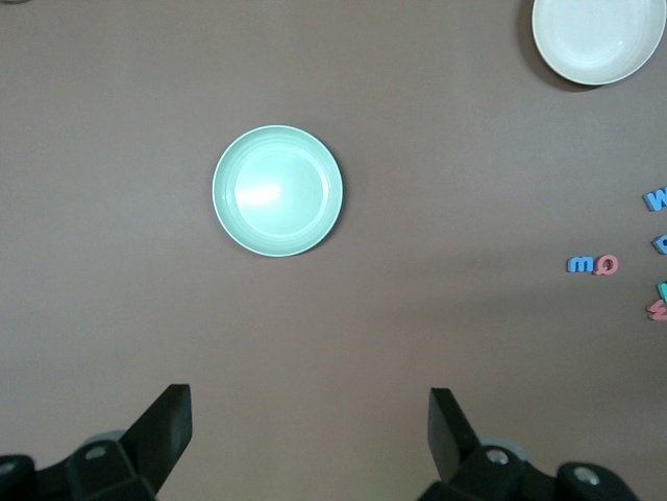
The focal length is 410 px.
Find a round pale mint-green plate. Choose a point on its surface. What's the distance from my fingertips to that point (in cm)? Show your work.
Where the fingertips would meet: at (311, 407), depth ~ 16.4 cm
Round pale mint-green plate: at (276, 177), depth ~ 63.6 cm
Ahead = object depth - fingertip depth = 63.6 - 16.4 = 47.2 cm
Right of the fingertips ~ -8.4 cm
Down from the fingertips ~ -18.3 cm
Straight-line distance = sqrt(ahead**2 + right**2 + down**2) = sqrt(47.2**2 + (-8.4)**2 + (-18.3)**2) = 51.3 cm
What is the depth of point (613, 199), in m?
0.65
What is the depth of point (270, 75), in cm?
62.6
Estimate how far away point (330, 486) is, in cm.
68.7
